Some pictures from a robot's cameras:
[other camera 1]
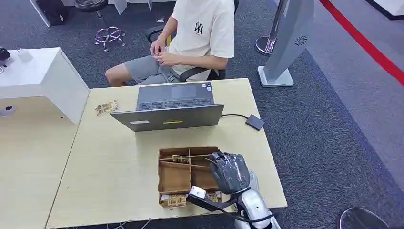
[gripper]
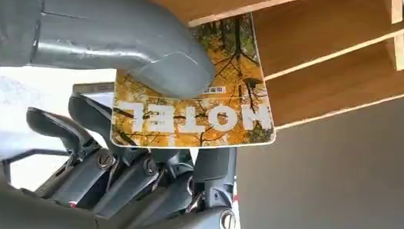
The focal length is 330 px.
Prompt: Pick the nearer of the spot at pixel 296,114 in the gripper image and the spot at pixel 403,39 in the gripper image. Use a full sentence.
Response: Of the spot at pixel 296,114 in the gripper image and the spot at pixel 403,39 in the gripper image, the lower depth value goes to the spot at pixel 403,39 in the gripper image.

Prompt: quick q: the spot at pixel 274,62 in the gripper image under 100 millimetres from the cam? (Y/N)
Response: N

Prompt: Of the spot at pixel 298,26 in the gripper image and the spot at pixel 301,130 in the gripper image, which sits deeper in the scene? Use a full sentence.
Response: Comparing the spot at pixel 301,130 in the gripper image and the spot at pixel 298,26 in the gripper image, the more distant object is the spot at pixel 301,130 in the gripper image.

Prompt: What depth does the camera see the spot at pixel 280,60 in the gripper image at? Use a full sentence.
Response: Seen from the camera, the spot at pixel 280,60 in the gripper image lies at a depth of 123 millimetres.

